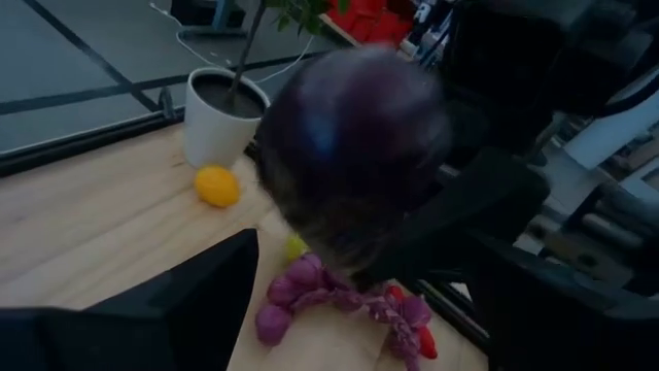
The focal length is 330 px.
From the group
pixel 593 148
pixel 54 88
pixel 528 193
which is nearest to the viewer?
pixel 528 193

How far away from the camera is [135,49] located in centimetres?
213.9

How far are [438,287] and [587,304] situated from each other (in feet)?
2.10

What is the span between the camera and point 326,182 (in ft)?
0.28

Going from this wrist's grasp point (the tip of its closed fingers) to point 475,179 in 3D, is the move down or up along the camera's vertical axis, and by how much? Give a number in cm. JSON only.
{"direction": "up", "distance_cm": 2.3}

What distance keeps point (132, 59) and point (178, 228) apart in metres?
2.08

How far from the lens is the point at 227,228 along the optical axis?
0.52 meters

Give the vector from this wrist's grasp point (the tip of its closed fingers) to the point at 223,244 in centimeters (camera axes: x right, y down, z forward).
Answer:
(-4.0, -0.3, -1.7)

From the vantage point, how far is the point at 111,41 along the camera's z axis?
82.06 inches

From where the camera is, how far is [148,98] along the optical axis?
1.90m

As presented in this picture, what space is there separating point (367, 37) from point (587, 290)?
2.16 m

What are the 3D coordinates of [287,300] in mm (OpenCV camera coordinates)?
(-58, 148, 442)

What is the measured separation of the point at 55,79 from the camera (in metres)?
1.64

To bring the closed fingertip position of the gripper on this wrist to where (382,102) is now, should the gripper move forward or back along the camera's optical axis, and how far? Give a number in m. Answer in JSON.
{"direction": "back", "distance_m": 0.029}

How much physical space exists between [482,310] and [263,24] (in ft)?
12.53

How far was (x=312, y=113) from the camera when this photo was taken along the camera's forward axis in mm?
81

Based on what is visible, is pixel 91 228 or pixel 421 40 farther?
pixel 421 40

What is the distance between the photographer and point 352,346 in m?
0.49

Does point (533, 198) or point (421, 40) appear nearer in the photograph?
point (533, 198)

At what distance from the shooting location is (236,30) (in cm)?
301.0

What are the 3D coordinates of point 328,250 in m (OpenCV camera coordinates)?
(-0.001, 0.019, 0.100)

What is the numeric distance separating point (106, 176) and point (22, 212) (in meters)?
0.11

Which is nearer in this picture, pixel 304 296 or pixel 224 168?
pixel 304 296

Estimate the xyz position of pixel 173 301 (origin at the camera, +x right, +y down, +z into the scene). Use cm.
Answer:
(-2.9, 2.1, 6.1)

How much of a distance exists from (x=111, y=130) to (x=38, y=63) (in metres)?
1.69

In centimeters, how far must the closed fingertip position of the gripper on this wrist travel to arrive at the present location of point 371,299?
41.5

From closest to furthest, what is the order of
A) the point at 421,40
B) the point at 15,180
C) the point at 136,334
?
the point at 136,334
the point at 15,180
the point at 421,40
